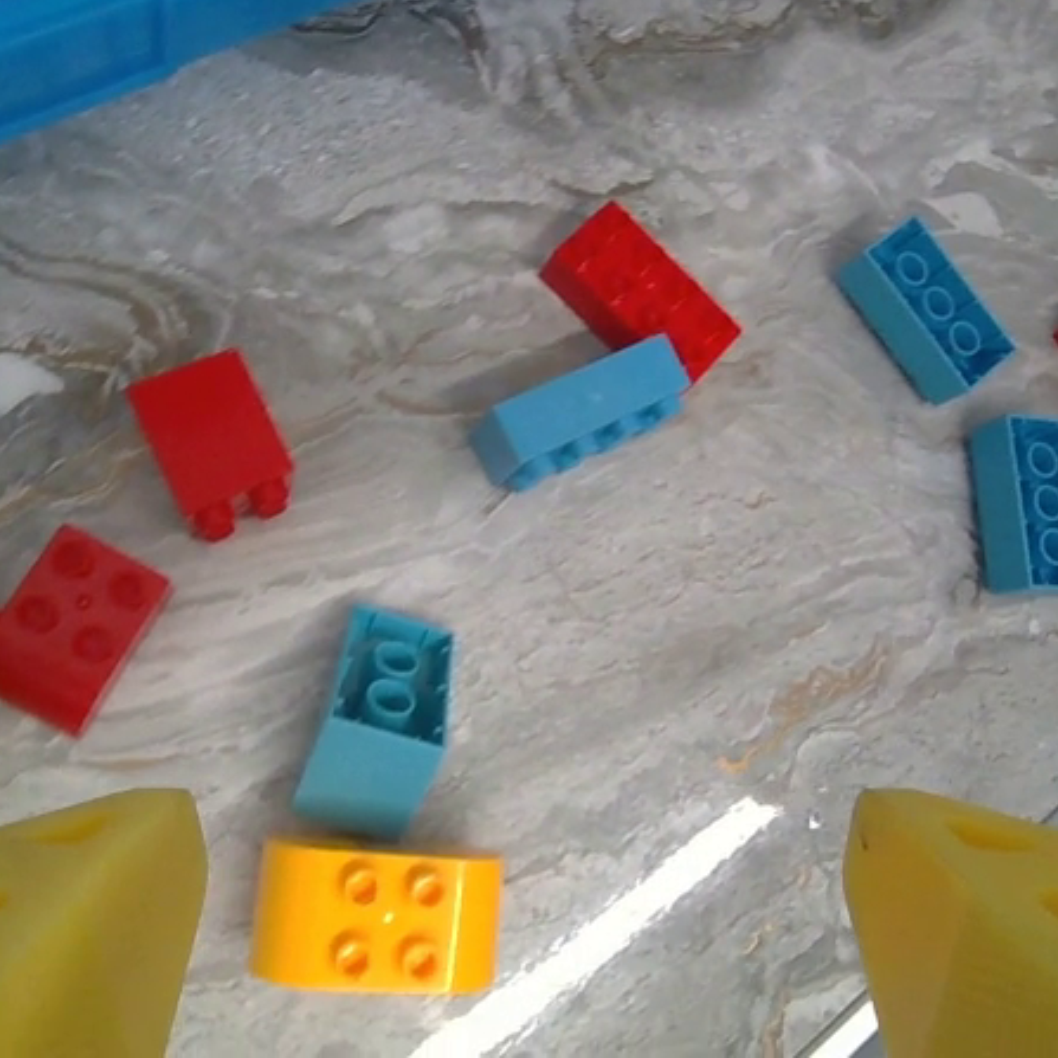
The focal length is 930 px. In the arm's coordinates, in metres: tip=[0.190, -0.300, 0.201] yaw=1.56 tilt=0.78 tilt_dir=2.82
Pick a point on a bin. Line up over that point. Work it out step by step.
Bin: at (27, 41)
Spot straight below the gripper: (346, 796)
Error right in the image ≈ -0.095 m
Error up in the image ≈ 0.184 m
Image right, in the arm's axes = (cos(yaw), sin(yaw)) = (cos(1.56), sin(1.56)) = (0.011, 1.000)
Image up, in the arm's axes = (-sin(yaw), cos(yaw)) = (-1.000, 0.011)
Move = error right × image right + error up × image up = -0.095 × (0.011, 1.000) + 0.184 × (-1.000, 0.011) = (-0.185, -0.093) m
New position = tip + move = (0.190, -0.300) + (-0.185, -0.093) = (0.005, -0.393) m
Distance to move = √((-0.185)² + (-0.093)²) = 0.207 m
Lined up before the move (within 0.02 m)? 0.207 ≥ 0.02, so no
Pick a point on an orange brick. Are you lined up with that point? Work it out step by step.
Orange brick: at (379, 917)
Spot straight below the gripper: (346, 796)
Error right in the image ≈ 0.008 m
Error up in the image ≈ -0.028 m
Image right, in the arm's axes = (cos(yaw), sin(yaw)) = (cos(1.56), sin(1.56)) = (0.011, 1.000)
Image up, in the arm's axes = (-sin(yaw), cos(yaw)) = (-1.000, 0.011)
Move = error right × image right + error up × image up = 0.008 × (0.011, 1.000) + (-0.028) × (-1.000, 0.011) = (0.028, 0.008) m
New position = tip + move = (0.190, -0.300) + (0.028, 0.008) = (0.218, -0.292) m
Distance to move = √(0.028² + 0.008²) = 0.029 m
Lined up (within 0.02 m)? 0.029 ≥ 0.02, so no
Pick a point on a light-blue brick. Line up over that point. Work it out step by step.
Light-blue brick: at (379, 723)
Spot straight below the gripper: (346, 796)
Error right in the image ≈ 0.008 m
Error up in the image ≈ 0.018 m
Image right, in the arm's axes = (cos(yaw), sin(yaw)) = (cos(1.56), sin(1.56)) = (0.011, 1.000)
Image up, in the arm's axes = (-sin(yaw), cos(yaw)) = (-1.000, 0.011)
Move = error right × image right + error up × image up = 0.008 × (0.011, 1.000) + 0.018 × (-1.000, 0.011) = (-0.018, 0.008) m
New position = tip + move = (0.190, -0.300) + (-0.018, 0.008) = (0.172, -0.292) m
Distance to move = √((-0.018)² + 0.008²) = 0.01970 m
Lined up before the move (within 0.02 m)? 0.01970 < 0.02, so yes
